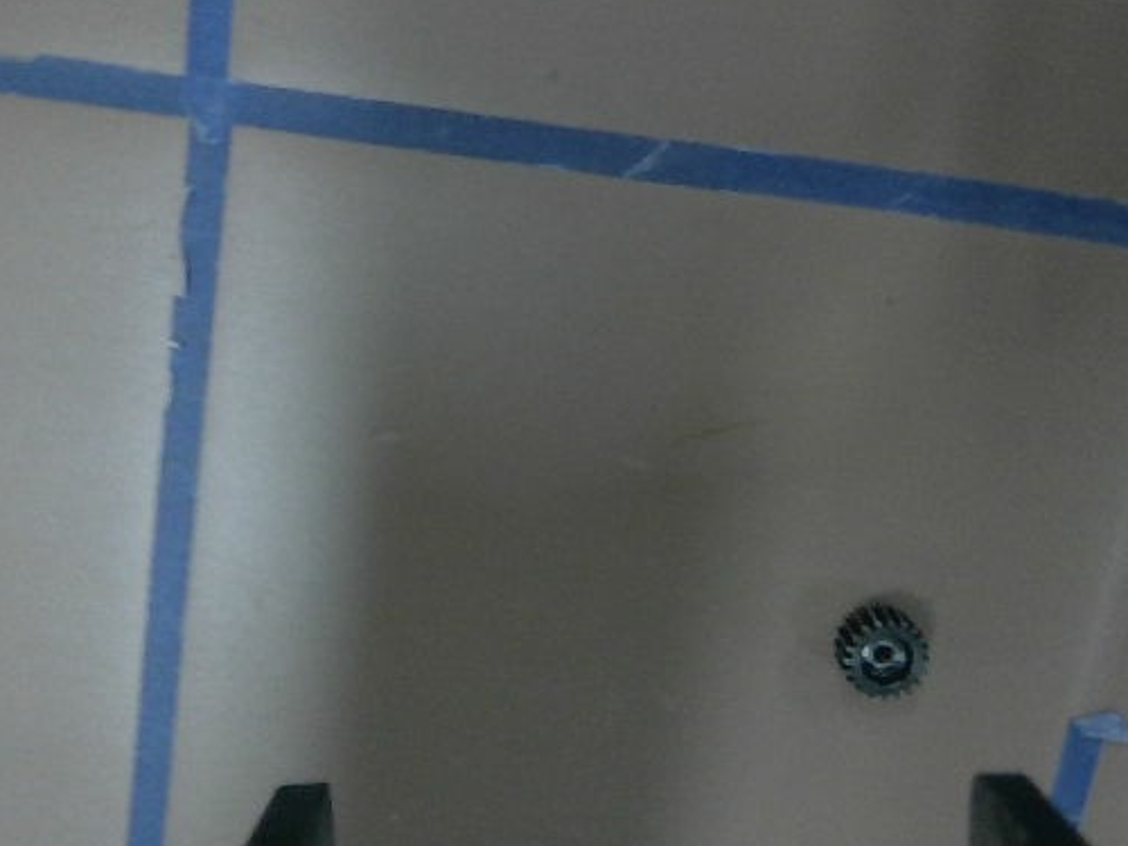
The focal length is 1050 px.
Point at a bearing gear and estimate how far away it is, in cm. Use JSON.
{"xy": [880, 648], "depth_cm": 26.5}
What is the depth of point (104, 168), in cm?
24.7
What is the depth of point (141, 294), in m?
0.253
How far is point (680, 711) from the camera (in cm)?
27.3
